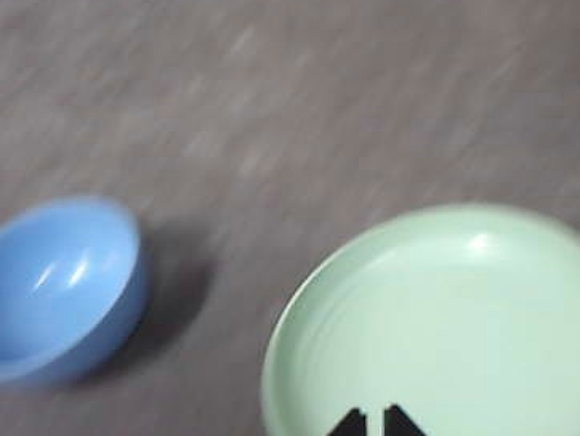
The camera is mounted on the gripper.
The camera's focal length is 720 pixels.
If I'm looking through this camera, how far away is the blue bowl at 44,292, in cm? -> Around 53.0cm.
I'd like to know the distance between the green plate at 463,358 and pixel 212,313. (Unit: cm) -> Around 17.3cm.
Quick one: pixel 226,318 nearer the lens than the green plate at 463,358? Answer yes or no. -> No.
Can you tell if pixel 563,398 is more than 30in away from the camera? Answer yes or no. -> No.
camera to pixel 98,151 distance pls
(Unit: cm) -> Around 64.6cm.
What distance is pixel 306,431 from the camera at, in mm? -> Around 381mm.
